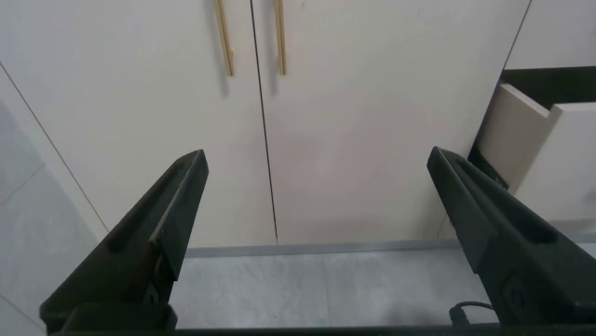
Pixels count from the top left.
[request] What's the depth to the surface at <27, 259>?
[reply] about 52.2 centimeters
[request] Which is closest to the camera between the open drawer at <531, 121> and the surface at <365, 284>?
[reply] the open drawer at <531, 121>
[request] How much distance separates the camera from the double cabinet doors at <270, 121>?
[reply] about 52.9 centimeters
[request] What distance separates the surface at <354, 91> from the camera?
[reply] about 50.4 centimeters
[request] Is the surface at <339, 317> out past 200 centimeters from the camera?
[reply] no
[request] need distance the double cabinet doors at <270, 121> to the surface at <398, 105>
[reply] about 22.5 centimeters
